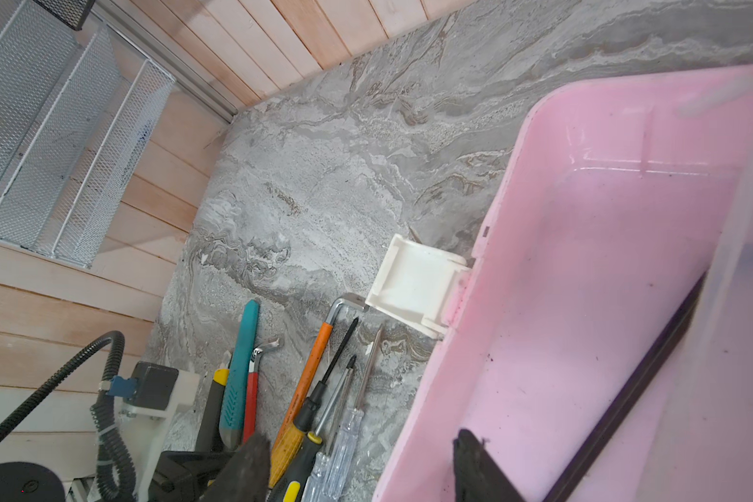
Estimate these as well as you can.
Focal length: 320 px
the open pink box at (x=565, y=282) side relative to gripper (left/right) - Right.
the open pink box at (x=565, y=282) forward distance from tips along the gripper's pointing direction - 0.12 metres.
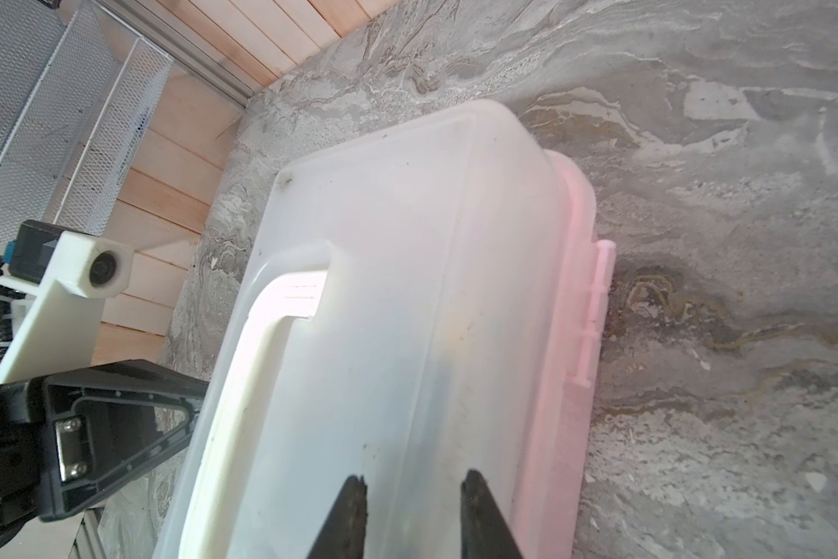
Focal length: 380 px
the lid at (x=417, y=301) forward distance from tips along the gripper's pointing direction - 0.03 metres.
